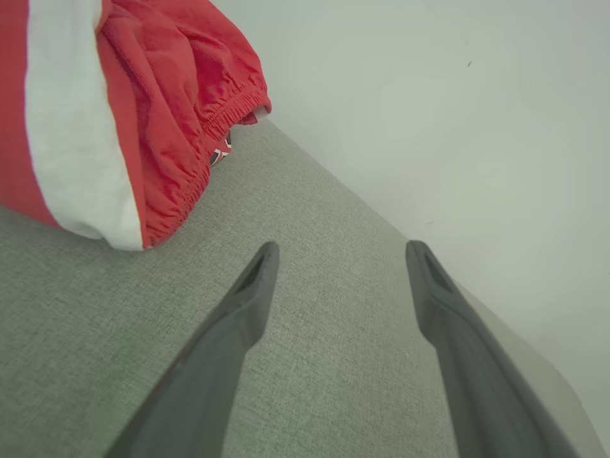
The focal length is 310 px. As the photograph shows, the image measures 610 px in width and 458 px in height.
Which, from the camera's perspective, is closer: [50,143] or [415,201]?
[50,143]

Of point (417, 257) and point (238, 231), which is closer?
point (417, 257)

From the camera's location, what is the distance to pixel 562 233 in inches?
22.68

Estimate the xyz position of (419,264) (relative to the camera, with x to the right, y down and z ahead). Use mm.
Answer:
(36, 11, 93)

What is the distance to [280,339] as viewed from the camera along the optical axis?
210mm

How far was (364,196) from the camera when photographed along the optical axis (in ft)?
2.054

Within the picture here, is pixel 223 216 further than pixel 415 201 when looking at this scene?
No

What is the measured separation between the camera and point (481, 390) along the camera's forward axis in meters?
0.057

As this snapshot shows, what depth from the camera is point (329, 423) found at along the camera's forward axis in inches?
7.56

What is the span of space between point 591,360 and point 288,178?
0.968m

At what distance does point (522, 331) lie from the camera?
0.711 m

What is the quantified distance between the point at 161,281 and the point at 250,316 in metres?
0.132

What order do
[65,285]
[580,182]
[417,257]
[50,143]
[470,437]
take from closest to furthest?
[470,437] → [417,257] → [50,143] → [65,285] → [580,182]

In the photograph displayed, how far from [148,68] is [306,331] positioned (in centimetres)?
19.4

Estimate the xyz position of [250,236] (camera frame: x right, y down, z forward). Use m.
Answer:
(-0.043, 0.007, 0.253)

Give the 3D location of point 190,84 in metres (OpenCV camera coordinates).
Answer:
(-0.072, -0.091, 0.205)

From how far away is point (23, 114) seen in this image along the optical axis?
0.133 m

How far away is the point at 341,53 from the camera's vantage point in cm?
51.5

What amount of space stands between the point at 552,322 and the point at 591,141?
45.0 centimetres

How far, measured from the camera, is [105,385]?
14.8 cm

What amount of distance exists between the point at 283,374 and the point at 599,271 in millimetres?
784

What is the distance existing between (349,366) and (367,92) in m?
0.467

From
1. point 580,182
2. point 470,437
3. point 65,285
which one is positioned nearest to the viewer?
point 470,437
